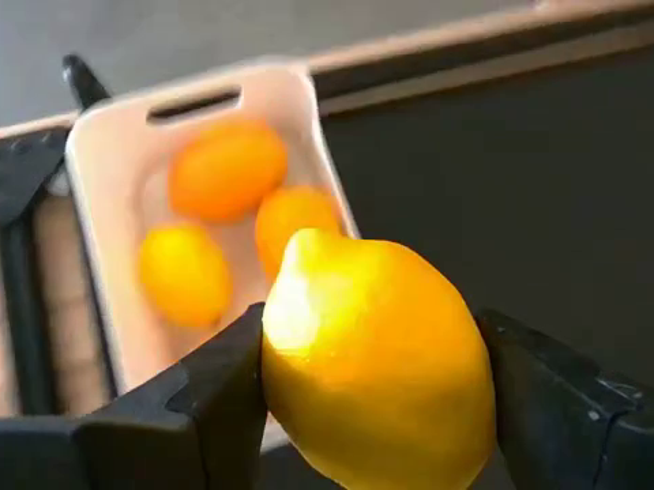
the orange fruit at [229, 165]_width	0.054 metres.
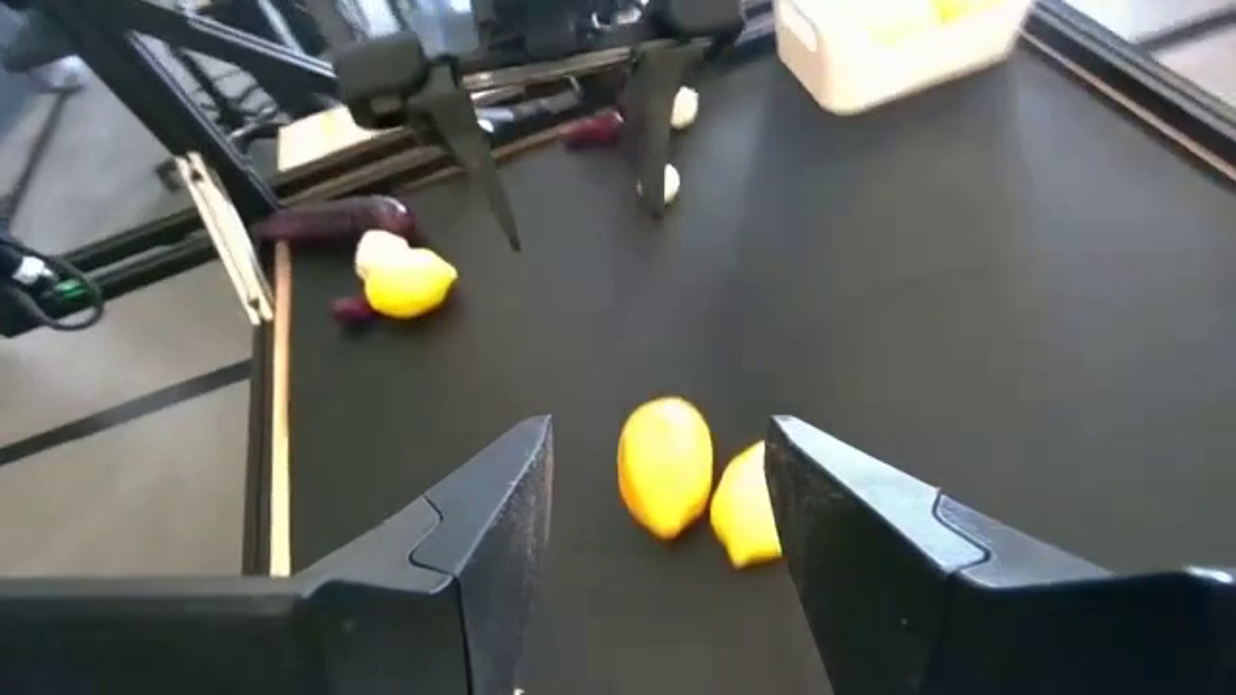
the yellow lemon at [667, 441]_width	0.054 metres.
